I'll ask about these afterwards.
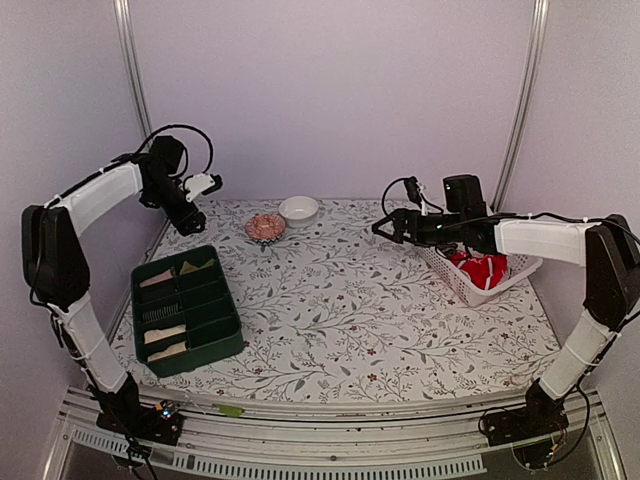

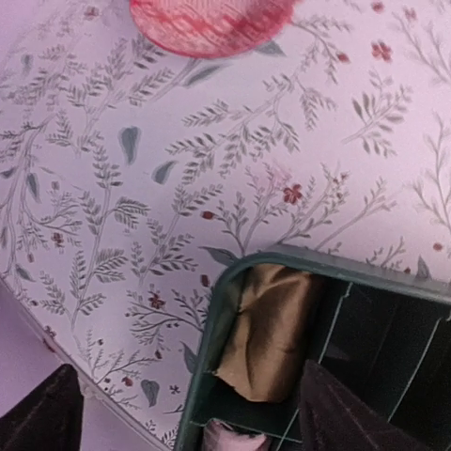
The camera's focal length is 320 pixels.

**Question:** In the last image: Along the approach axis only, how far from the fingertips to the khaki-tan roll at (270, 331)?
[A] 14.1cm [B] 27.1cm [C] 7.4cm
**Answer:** C

